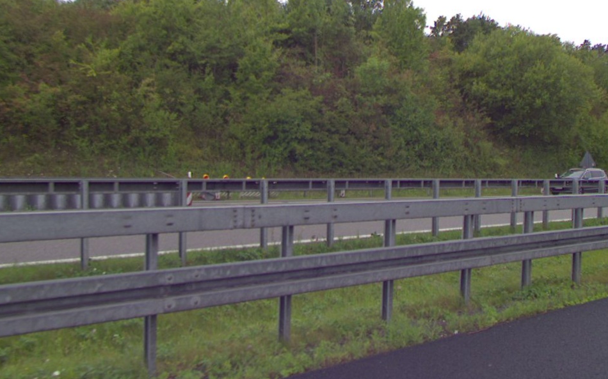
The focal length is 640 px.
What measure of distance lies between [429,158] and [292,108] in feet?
36.8

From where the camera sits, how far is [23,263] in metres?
7.84

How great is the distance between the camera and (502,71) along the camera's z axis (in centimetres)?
5017

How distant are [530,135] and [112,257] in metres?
50.1

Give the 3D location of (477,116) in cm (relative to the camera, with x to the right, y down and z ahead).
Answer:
(1264, -510, 4585)

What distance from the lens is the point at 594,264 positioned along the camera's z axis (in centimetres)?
1061

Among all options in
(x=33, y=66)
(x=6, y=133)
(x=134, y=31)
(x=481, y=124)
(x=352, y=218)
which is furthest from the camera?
(x=481, y=124)

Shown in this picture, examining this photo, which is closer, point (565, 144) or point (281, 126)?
point (281, 126)

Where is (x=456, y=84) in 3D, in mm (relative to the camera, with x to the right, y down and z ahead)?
(13330, -8846, 55166)

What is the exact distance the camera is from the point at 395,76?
41996 millimetres

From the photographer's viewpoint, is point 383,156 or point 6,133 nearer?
point 6,133

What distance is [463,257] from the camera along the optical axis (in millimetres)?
6671

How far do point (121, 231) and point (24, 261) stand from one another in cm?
432

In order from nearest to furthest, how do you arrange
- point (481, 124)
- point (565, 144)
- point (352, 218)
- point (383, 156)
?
point (352, 218), point (383, 156), point (481, 124), point (565, 144)

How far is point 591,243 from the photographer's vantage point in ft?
27.9

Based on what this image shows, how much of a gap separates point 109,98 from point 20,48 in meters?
5.22

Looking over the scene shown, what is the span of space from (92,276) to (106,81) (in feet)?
87.4

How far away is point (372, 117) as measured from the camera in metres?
39.9

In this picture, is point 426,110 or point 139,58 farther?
point 426,110

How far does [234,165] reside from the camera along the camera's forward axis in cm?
3517

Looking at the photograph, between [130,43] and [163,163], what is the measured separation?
299 inches

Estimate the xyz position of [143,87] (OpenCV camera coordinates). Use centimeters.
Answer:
(-861, -527, 3411)

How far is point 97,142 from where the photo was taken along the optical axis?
3251 cm
